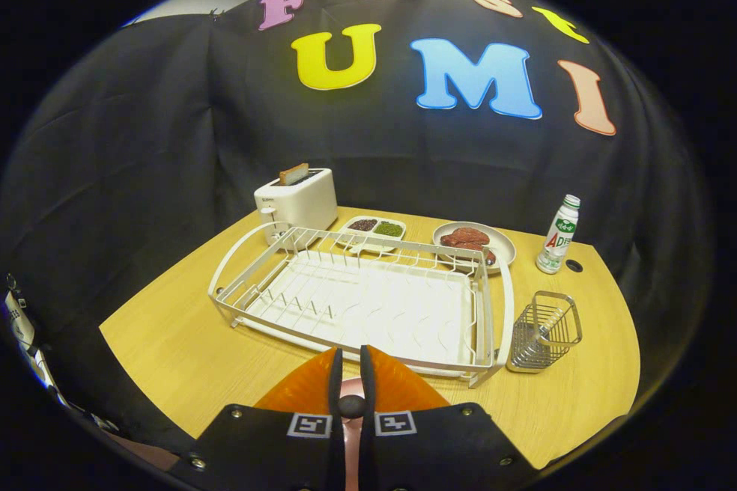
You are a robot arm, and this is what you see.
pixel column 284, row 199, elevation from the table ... 16 centimetres
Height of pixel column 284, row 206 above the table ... 14 centimetres
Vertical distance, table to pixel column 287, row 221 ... 10 centimetres
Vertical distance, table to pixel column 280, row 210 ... 13 centimetres
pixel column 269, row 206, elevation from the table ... 14 centimetres
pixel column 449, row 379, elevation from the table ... 0 centimetres
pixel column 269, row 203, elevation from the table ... 15 centimetres
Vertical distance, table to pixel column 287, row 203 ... 15 centimetres
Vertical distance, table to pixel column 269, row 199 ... 16 centimetres
